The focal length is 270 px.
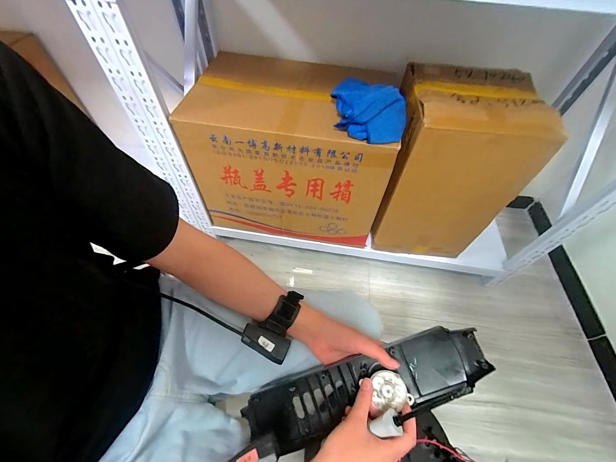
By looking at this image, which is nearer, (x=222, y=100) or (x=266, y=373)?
(x=266, y=373)

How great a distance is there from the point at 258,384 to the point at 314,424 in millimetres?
105

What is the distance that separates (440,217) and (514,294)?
0.577m

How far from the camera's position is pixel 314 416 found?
1.365 feet

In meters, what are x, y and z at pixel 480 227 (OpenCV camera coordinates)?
(0.532, -0.011, 0.839)

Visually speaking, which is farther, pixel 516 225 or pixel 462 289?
pixel 516 225

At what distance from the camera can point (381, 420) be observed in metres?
0.332

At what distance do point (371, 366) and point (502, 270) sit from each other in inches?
33.84

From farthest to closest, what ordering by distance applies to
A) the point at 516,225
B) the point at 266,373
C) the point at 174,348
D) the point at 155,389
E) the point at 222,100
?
the point at 516,225, the point at 222,100, the point at 266,373, the point at 174,348, the point at 155,389

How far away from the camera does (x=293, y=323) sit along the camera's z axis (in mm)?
407

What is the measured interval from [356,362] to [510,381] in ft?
2.807

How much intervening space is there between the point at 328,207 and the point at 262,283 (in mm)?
493

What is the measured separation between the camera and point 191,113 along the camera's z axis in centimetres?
68.5

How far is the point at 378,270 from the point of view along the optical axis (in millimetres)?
1118

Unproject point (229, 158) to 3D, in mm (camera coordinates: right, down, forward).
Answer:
(-217, -201, 750)

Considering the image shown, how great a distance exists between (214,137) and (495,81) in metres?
0.726

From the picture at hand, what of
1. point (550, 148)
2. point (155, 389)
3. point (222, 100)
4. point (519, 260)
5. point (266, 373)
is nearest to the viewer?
point (155, 389)

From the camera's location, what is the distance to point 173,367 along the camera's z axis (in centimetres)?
36.2

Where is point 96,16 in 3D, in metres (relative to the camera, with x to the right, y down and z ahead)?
(-0.402, -0.409, 0.517)

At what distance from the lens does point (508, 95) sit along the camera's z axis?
0.660m

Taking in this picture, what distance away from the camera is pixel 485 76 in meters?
0.689

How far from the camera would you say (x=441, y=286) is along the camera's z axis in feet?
3.581
